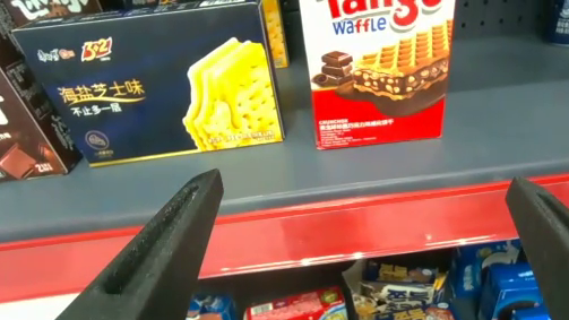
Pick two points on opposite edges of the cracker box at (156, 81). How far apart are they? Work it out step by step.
Real size ≈ 16.8 cm
Endpoints: (51, 95), (272, 66)
Apparent size = √((272 - 51)² + (95 - 66)²) = 223 px
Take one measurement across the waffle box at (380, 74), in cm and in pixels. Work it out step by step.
Real size ≈ 9.7 cm
Endpoints: (310, 74), (448, 74)
Apparent size = 448 - 310 = 138 px
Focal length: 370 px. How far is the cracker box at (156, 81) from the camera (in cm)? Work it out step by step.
Distance = focal length × real size / apparent size = 370 × 16.8 / 223 = 27.9 cm
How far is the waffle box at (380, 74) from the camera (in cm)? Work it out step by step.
Distance = focal length × real size / apparent size = 370 × 9.7 / 138 = 26.0 cm
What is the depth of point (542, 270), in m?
0.106
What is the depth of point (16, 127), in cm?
28.5
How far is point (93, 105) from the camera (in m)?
0.281
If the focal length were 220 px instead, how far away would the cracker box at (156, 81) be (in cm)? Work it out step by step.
Distance = focal length × real size / apparent size = 220 × 16.8 / 223 = 16.6 cm
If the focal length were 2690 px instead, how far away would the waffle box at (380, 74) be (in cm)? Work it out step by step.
Distance = focal length × real size / apparent size = 2690 × 9.7 / 138 = 189.1 cm
